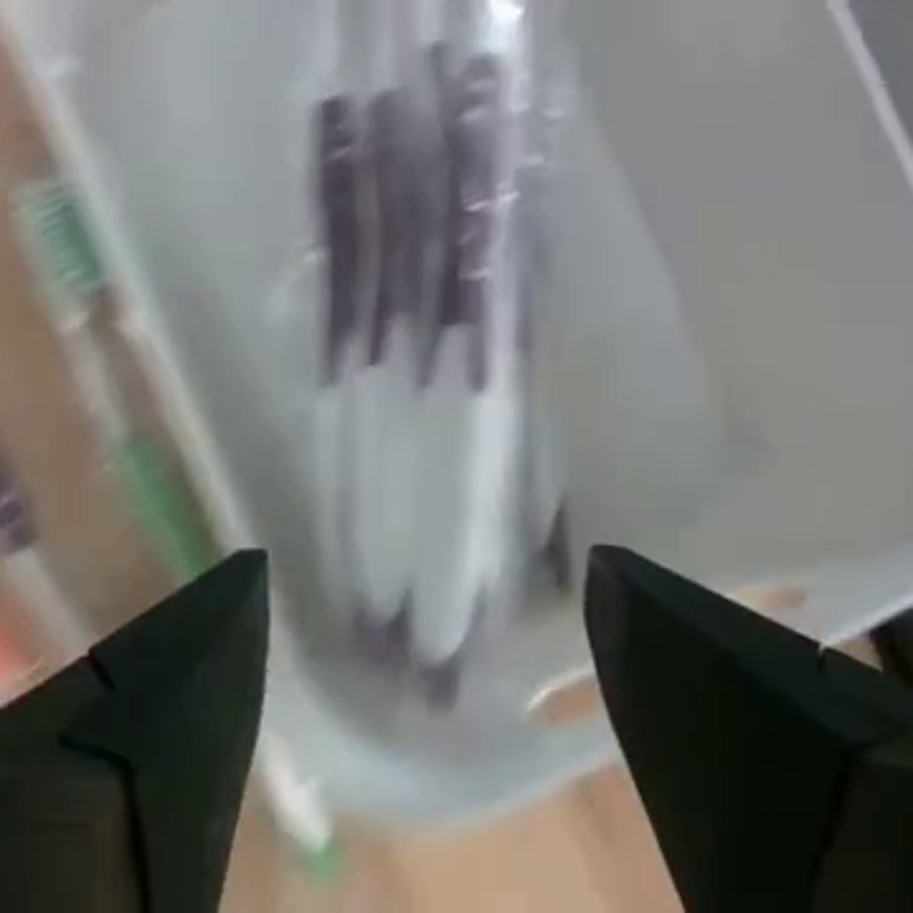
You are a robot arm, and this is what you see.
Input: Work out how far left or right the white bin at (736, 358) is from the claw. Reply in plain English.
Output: Measured sideways from the fingers, the position of the white bin at (736, 358) is 3.1 in right.
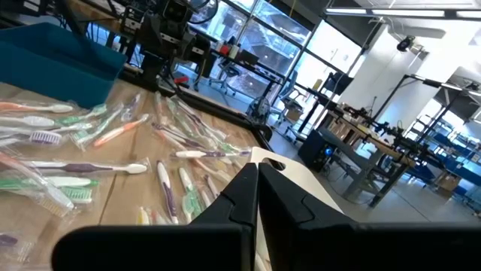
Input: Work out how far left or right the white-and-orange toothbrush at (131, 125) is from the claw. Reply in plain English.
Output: Measured sideways from the fingers, the position of the white-and-orange toothbrush at (131, 125) is 8.3 in left.
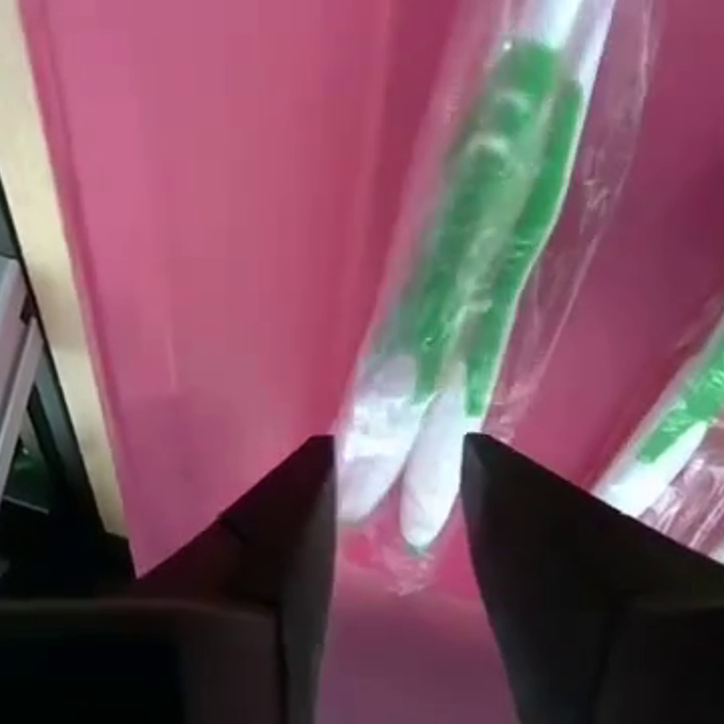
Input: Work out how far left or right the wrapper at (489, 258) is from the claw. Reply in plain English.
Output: Measured sideways from the fingers, the position of the wrapper at (489, 258) is 0.5 in right.
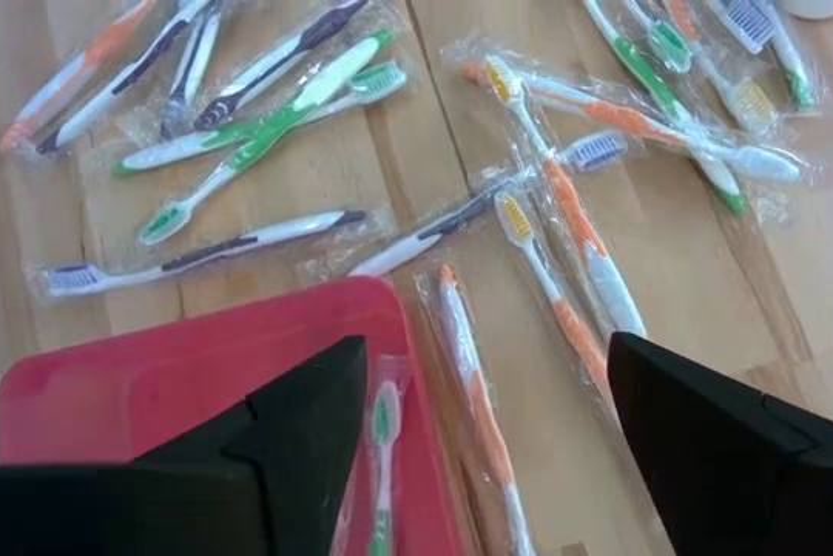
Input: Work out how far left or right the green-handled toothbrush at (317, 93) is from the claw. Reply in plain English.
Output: Measured sideways from the fingers, the position of the green-handled toothbrush at (317, 93) is 3.4 in left.
